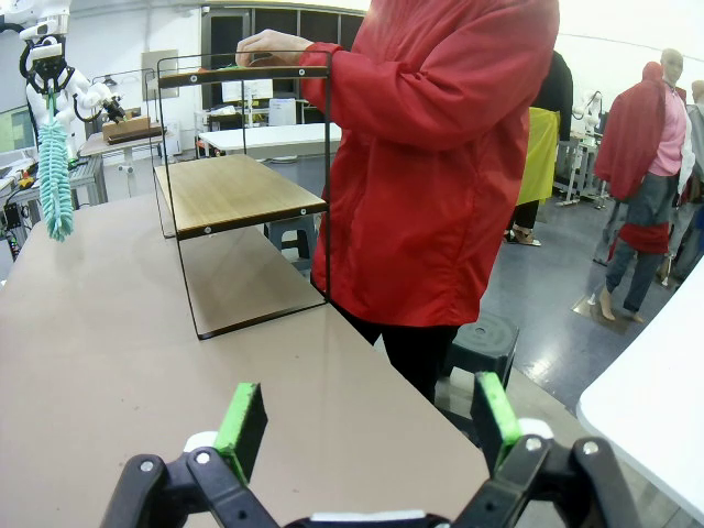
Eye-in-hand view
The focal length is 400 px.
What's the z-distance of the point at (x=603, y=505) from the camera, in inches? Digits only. 2.6
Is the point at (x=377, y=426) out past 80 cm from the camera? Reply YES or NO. NO
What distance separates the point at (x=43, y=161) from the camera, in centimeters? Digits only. 63.0
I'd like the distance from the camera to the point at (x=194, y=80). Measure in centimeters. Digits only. 36.8
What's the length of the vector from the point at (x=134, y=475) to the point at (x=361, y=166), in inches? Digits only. 23.4
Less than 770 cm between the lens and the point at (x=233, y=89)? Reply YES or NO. YES
